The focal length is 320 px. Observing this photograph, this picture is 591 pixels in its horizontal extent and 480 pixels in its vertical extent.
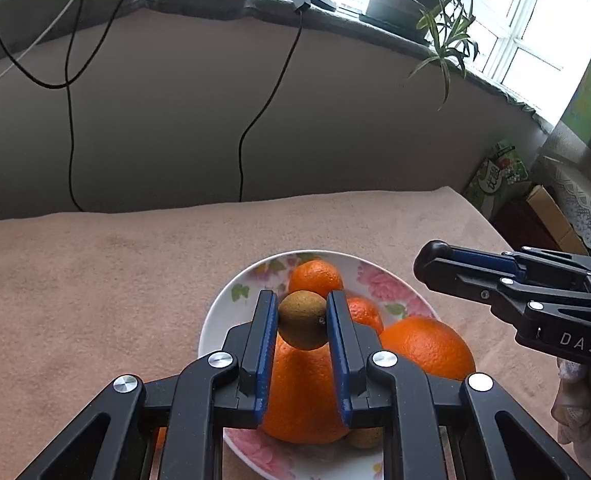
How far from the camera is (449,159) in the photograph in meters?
0.660

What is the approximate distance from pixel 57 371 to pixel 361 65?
19.12 inches

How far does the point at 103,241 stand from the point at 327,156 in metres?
0.367

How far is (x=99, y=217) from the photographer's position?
237 mm

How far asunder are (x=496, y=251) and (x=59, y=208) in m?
0.608

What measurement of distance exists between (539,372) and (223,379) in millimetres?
333

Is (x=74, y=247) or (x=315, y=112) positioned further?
(x=315, y=112)

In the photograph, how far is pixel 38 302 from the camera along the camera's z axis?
6.49 inches

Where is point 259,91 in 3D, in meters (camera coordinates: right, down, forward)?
(-0.046, -0.185, 0.362)

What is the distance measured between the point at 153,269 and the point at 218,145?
223 mm

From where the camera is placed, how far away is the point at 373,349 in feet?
0.286

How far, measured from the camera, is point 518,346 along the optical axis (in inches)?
10.03

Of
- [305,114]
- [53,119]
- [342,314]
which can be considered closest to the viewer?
[342,314]

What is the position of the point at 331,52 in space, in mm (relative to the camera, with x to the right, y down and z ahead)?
(47, -248, 364)

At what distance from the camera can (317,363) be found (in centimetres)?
13.9

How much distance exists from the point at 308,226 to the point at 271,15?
24.8cm

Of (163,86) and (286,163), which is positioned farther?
(286,163)

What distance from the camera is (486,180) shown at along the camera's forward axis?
73.8 cm

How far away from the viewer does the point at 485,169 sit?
73.7 centimetres

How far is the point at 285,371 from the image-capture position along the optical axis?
5.34 inches

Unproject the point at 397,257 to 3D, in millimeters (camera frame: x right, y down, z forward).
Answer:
(104, 19, 309)

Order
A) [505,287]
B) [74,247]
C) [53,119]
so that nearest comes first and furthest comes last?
[505,287]
[74,247]
[53,119]

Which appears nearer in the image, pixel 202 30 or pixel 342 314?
pixel 342 314
